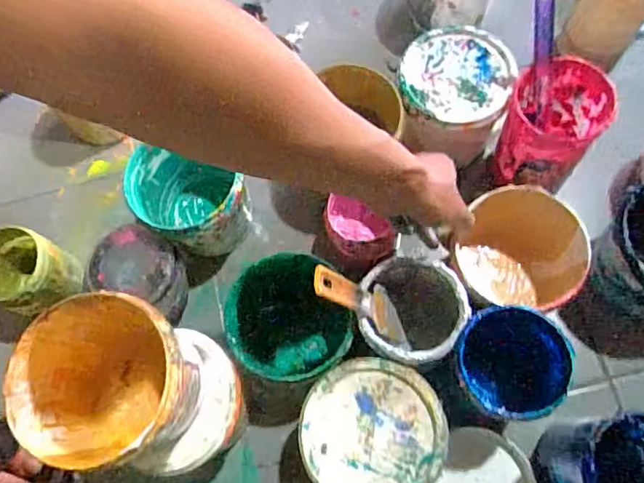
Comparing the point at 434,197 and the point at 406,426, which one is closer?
the point at 434,197

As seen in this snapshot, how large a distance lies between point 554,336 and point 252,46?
1.156 feet

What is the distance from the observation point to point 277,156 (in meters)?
0.311

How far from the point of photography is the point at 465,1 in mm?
683

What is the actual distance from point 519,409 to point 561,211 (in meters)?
0.204

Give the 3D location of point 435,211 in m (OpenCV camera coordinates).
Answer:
(0.094, -0.025, 0.457)

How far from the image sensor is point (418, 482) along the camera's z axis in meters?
0.468

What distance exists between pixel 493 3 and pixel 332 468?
683 millimetres

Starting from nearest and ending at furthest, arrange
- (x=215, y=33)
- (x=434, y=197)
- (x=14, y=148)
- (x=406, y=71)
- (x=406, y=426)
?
(x=215, y=33)
(x=434, y=197)
(x=406, y=426)
(x=406, y=71)
(x=14, y=148)

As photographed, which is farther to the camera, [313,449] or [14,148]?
[14,148]

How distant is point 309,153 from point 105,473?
0.476 meters

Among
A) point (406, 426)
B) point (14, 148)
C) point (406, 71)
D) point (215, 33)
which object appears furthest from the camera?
point (14, 148)

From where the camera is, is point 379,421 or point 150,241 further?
point 150,241

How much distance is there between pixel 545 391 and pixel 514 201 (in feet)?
0.641

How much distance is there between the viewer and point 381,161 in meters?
0.379

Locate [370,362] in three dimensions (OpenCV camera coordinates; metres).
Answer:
(0.045, 0.111, 0.502)

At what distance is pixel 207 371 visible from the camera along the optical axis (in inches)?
20.28

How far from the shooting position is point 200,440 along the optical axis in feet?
1.616

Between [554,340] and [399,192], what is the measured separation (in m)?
0.186

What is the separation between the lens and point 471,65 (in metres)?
0.598

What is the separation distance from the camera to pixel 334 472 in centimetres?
47.9

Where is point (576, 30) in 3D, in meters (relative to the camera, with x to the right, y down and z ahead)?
(0.301, -0.250, 0.649)

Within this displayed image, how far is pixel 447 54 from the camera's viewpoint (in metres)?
0.605
